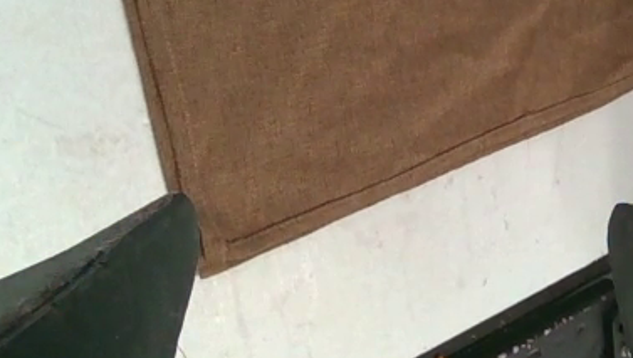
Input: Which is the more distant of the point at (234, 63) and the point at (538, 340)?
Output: point at (538, 340)
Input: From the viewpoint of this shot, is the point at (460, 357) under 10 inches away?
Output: No
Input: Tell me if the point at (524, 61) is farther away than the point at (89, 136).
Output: Yes
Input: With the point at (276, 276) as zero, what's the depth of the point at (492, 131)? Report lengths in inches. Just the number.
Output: 2.8
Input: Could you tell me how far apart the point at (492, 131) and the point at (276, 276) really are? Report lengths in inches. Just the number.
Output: 6.7
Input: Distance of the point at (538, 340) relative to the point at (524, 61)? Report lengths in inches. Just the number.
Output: 7.7
